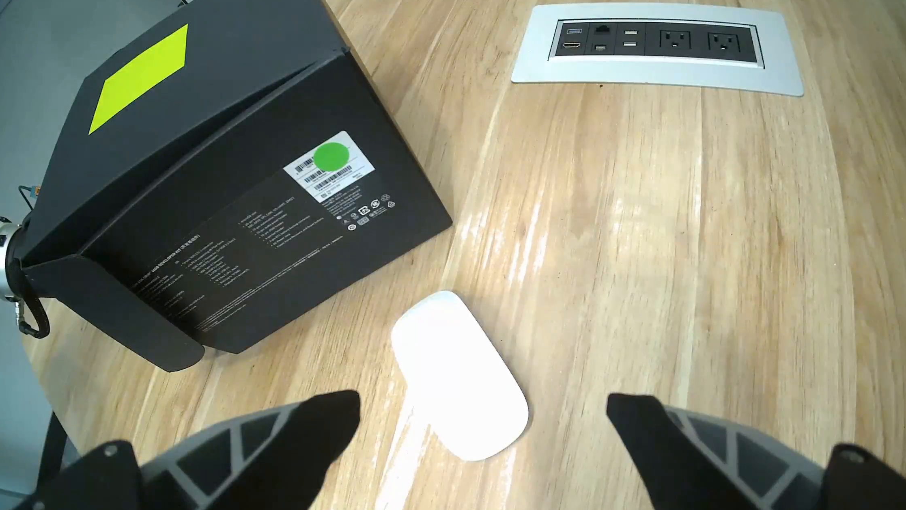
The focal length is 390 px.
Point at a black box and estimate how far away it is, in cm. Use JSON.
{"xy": [231, 176], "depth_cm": 18.1}
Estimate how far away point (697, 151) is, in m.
0.273
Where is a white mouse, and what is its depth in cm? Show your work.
Pixel: (462, 385)
Edge pixels: (409, 309), (502, 449)
Span in pixels = sqrt((502 - 409)^2 + (449 - 309)^2) = 168 px
Real span ≈ 11.2 cm
Distance from the camera = focal length * real span / span in pixels = 390 * 11.2 / 168 = 26.0 cm
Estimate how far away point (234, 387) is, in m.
0.301
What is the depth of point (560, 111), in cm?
31.9
